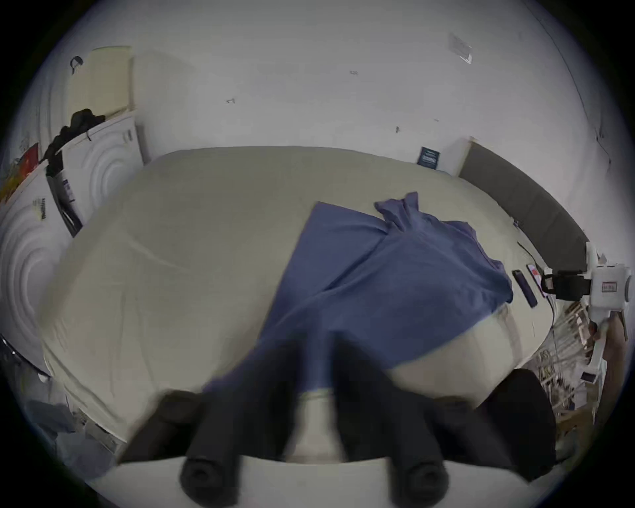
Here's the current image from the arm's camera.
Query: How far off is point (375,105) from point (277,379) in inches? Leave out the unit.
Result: 48.2
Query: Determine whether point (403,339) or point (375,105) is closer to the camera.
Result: point (403,339)
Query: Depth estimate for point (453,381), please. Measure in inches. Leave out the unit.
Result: 7.7
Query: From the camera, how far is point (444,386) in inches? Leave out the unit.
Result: 7.6
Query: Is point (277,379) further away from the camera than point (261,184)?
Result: nope
